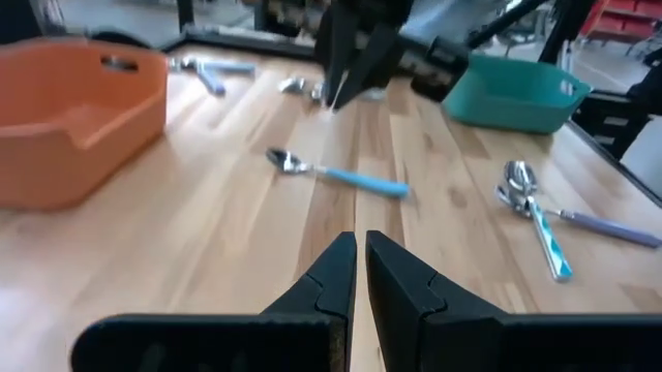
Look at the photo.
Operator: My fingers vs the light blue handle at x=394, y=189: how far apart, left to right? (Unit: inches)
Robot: 2.0 in right.
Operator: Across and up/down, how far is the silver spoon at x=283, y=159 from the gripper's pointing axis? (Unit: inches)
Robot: 2.5 in left, 1.5 in down.
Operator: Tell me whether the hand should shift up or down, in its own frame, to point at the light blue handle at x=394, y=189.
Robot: Down.
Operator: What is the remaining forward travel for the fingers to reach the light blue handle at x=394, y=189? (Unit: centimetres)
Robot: 22.1 cm.
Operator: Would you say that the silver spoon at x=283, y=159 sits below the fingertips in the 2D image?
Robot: No.
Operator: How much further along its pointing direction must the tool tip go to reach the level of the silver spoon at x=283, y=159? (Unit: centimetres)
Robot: 25.3 cm.
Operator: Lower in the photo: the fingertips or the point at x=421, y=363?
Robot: The point at x=421, y=363.
